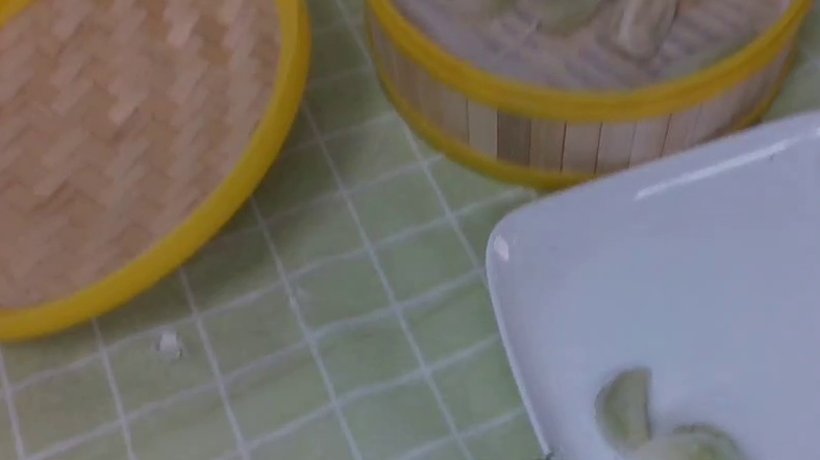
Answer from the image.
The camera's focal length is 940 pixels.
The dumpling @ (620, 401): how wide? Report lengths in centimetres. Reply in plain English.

The physical width of the dumpling @ (620, 401) comes out to 2.5 centimetres.

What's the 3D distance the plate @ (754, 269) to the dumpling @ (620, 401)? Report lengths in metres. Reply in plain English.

The real-world distance between the plate @ (754, 269) and the dumpling @ (620, 401) is approximately 0.106 metres.

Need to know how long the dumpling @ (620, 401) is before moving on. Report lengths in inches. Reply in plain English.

End to end, the dumpling @ (620, 401) spans about 1.6 inches.

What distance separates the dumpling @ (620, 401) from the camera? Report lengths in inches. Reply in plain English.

The depth of the dumpling @ (620, 401) is 18.0 inches.

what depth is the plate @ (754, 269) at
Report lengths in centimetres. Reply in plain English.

Looking through the camera, the plate @ (754, 269) is about 49.4 centimetres away.

